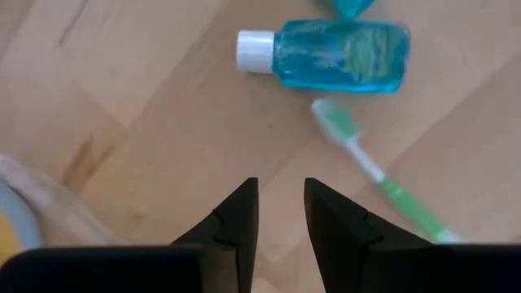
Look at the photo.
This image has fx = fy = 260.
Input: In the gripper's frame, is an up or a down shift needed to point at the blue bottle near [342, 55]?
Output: Up.
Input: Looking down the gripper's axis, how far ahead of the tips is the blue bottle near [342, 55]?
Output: 0.046 meters.
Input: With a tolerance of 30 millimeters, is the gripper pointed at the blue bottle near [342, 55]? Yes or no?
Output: No.
